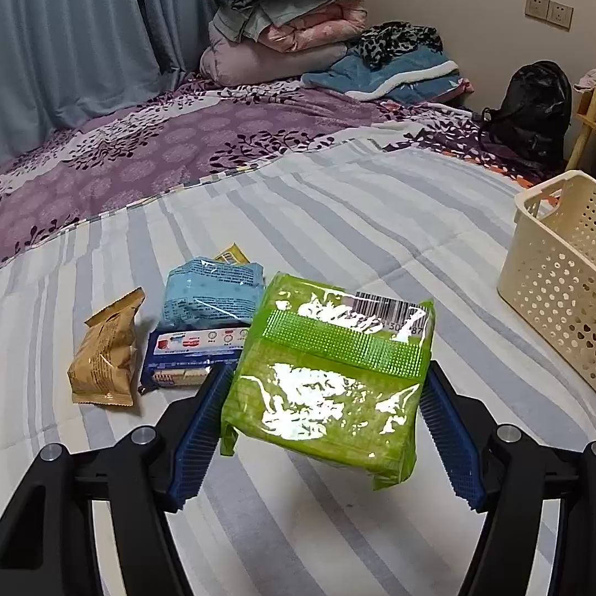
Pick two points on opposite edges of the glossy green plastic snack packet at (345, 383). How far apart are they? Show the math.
Actual size: about 5.7 cm
Edge pixels: (237, 364), (421, 398)
Size in pixels = sqrt((421 - 237)^2 + (398 - 364)^2) = 187 px
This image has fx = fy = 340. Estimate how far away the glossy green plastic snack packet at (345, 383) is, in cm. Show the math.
Distance = focal length * actual size / size in pixels = 340 * 5.7 / 187 = 10.4 cm
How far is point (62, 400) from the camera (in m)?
0.233
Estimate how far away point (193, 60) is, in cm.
121.2
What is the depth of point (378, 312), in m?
0.109
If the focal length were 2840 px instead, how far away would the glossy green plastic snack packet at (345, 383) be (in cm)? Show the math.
Distance = focal length * actual size / size in pixels = 2840 * 5.7 / 187 = 86.6 cm
